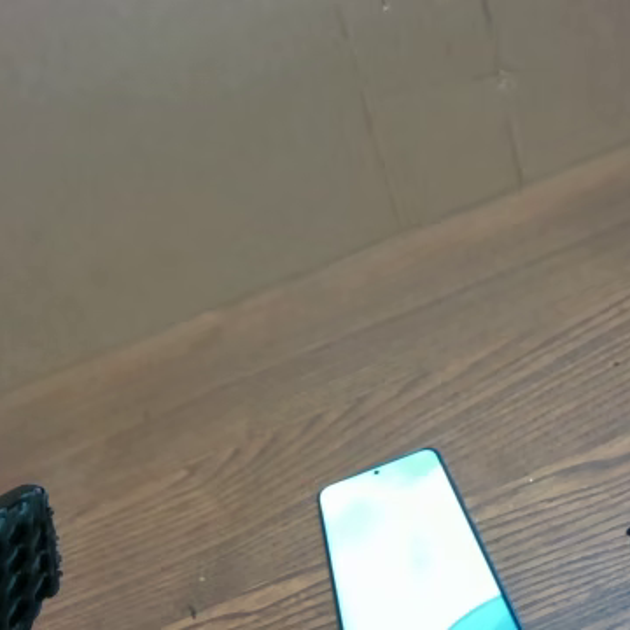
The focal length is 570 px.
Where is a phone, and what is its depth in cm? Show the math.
Position in the image: (417, 580)
Opposite edges: (335, 588), (478, 536)
Apparent span = √((478 - 335)² + (588 - 536)²) = 152 px
Physical span ≈ 7.4 cm
Depth = focal length × physical span / apparent span = 570 × 7.4 / 152 = 27.8 cm
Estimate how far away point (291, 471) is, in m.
0.367
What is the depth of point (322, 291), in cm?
57.6
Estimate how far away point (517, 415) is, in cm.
34.2
